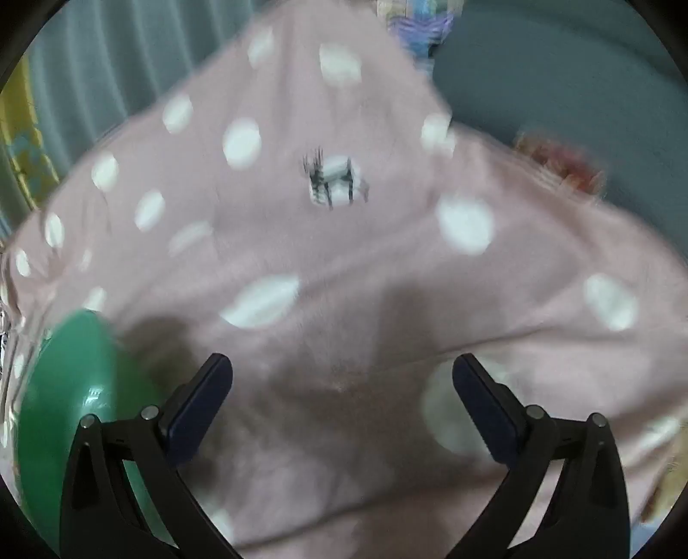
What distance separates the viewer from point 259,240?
0.830 ft

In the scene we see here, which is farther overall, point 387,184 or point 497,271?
point 387,184

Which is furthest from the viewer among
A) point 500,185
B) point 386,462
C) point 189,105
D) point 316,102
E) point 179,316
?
point 189,105

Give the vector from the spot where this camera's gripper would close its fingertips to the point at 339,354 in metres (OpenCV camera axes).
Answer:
(-0.006, 0.011, 0.039)

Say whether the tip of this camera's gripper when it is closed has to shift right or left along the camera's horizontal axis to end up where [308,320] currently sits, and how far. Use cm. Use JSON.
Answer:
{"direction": "left", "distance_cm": 2.8}

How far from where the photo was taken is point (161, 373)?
0.529 feet

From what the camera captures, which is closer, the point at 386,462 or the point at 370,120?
the point at 386,462

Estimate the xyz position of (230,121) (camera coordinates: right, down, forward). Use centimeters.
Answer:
(-18.2, -25.3, 33.2)

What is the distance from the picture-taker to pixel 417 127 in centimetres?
32.1

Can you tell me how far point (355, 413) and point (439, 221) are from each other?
0.185 m

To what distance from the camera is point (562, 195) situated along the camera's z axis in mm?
196

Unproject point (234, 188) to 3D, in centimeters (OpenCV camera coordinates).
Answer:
(-16.0, -13.3, 33.7)

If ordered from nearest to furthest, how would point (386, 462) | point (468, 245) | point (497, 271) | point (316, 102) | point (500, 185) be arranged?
1. point (386, 462)
2. point (497, 271)
3. point (468, 245)
4. point (500, 185)
5. point (316, 102)

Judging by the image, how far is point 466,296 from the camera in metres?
0.196

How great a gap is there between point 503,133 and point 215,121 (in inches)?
16.84

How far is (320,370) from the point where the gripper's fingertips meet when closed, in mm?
40

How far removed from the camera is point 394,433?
12.9cm

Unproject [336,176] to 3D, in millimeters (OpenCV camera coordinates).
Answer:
(-11, -130, 310)

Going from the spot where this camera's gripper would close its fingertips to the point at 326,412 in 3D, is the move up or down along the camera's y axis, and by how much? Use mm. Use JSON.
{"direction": "down", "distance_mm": 40}

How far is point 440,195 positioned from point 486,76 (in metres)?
0.233

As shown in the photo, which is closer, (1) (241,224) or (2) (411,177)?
(1) (241,224)

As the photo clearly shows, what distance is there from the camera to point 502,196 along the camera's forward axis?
262 mm

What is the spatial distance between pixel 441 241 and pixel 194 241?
25.6 cm

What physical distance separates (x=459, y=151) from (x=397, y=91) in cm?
13.0

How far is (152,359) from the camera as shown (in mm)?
169

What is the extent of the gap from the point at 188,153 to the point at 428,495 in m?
0.511

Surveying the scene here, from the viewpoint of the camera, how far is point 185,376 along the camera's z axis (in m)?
0.160
